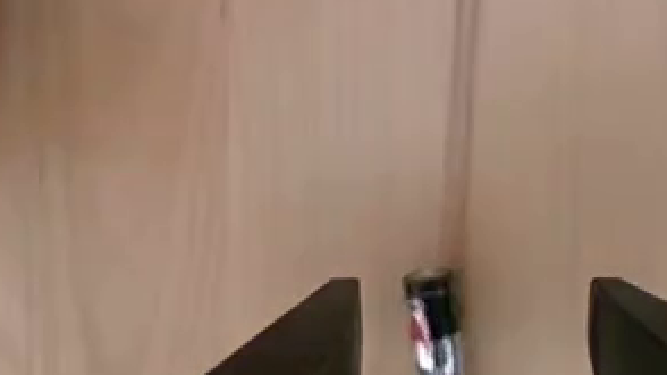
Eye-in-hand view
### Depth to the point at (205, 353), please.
Approximately 16.3 centimetres.

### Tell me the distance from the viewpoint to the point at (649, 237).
Approximately 13.6 centimetres.

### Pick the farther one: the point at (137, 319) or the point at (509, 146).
The point at (137, 319).

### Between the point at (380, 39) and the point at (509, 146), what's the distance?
Approximately 3.3 centimetres.

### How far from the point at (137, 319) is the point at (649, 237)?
Approximately 11.0 centimetres.

